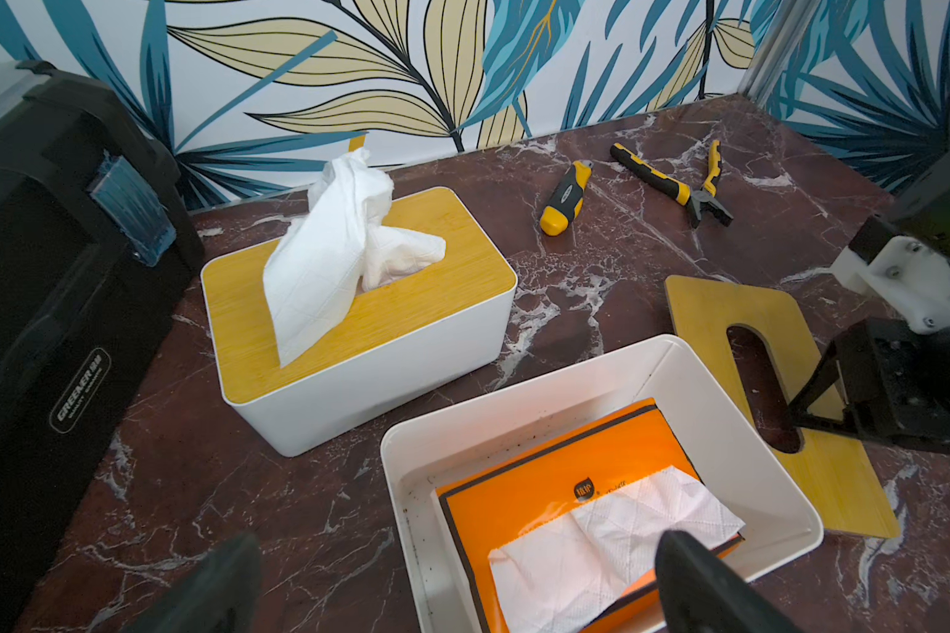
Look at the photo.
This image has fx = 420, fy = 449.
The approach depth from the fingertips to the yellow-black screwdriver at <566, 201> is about forty-two centimetres.
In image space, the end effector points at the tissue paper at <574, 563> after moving down.
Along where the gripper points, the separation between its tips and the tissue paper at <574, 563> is seven centimetres.
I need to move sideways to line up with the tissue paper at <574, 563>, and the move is six centimetres to the right.
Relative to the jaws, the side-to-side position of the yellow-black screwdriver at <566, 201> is thirteen centimetres to the right.
